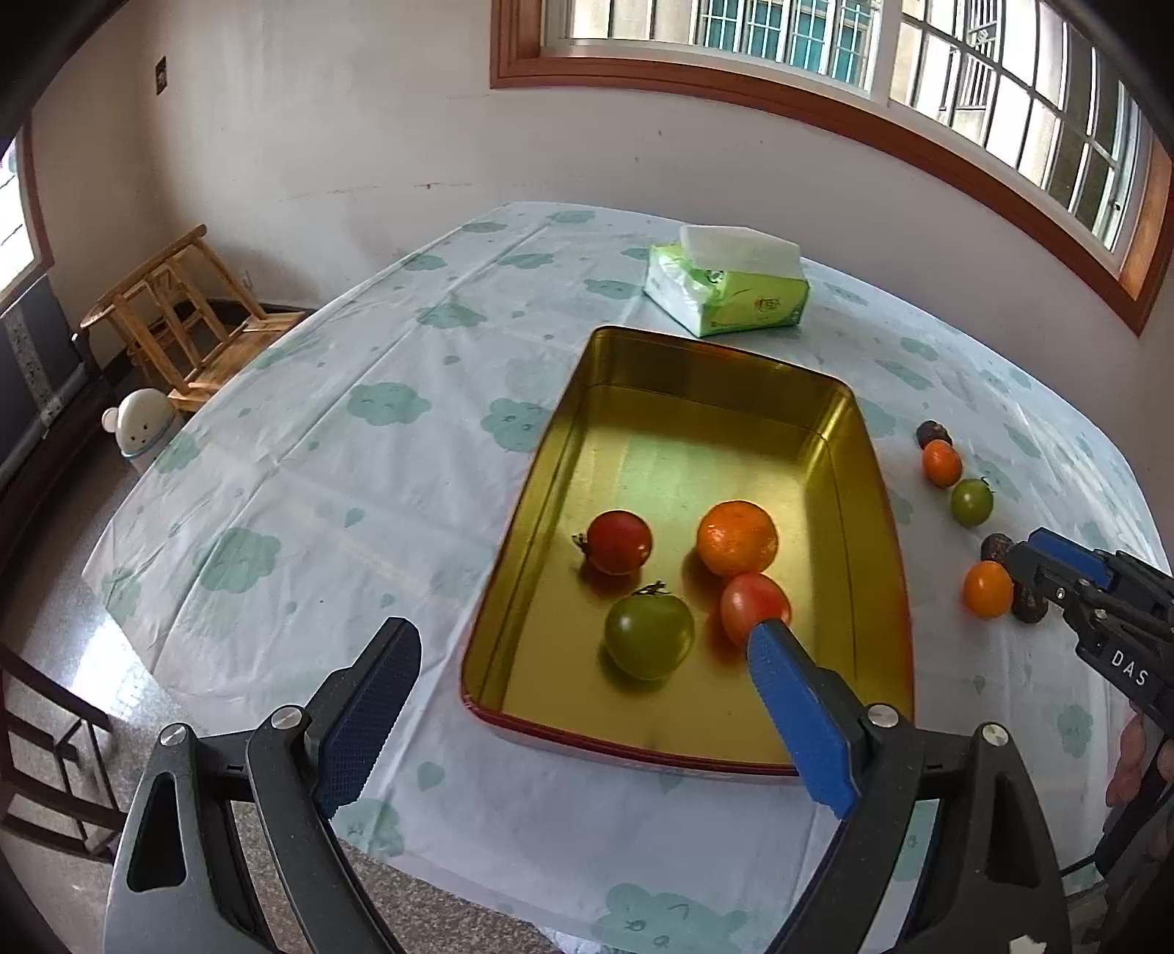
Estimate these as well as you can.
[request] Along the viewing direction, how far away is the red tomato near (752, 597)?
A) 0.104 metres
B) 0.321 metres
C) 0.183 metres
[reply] C)
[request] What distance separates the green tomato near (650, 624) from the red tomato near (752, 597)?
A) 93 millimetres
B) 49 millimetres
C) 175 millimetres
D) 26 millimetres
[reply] B)
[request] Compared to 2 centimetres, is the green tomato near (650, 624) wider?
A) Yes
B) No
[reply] A)
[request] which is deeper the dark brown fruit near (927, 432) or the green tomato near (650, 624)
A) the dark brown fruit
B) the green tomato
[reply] A)
